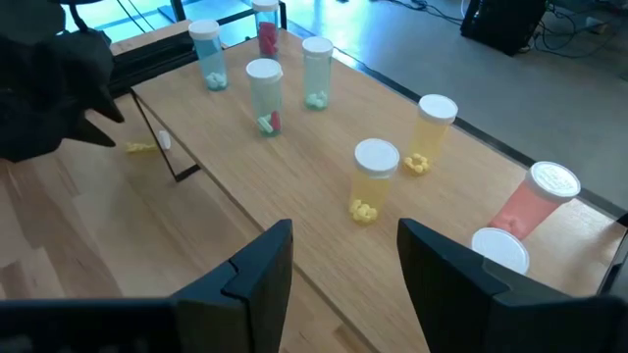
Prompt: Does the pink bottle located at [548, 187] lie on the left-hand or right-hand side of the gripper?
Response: Right.

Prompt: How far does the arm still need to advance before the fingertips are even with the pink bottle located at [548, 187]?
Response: 6.6 cm.

